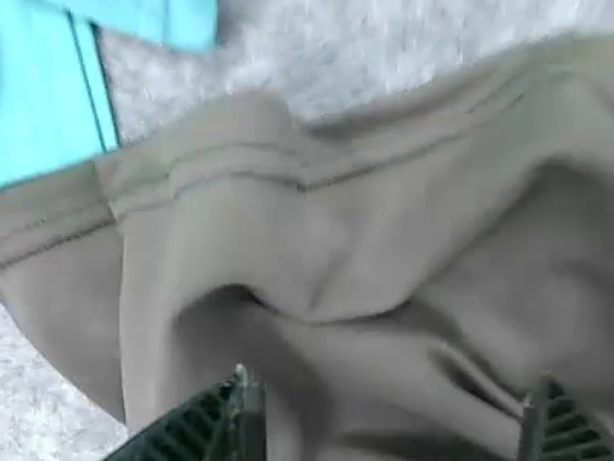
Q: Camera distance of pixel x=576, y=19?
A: The z-distance from the camera to pixel x=576, y=19 is 19.0 cm.
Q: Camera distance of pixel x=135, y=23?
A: The z-distance from the camera to pixel x=135, y=23 is 17.7 cm.
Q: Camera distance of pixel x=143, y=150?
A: The z-distance from the camera to pixel x=143, y=150 is 19.4 cm.
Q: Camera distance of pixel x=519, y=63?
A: The z-distance from the camera to pixel x=519, y=63 is 18.7 cm.
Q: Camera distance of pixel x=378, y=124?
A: The z-distance from the camera to pixel x=378, y=124 is 18.9 cm.
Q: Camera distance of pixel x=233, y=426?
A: The z-distance from the camera to pixel x=233, y=426 is 11.6 cm.
